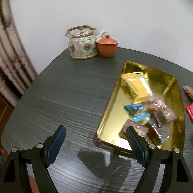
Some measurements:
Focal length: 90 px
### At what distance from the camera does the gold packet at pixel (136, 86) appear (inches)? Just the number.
8.7

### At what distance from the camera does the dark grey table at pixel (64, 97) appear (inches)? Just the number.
9.5

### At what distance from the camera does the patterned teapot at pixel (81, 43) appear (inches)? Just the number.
12.1

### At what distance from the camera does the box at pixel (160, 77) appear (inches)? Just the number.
9.3

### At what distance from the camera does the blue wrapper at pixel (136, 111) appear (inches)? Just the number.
7.1

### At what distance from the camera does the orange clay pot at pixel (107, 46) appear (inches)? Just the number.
12.0

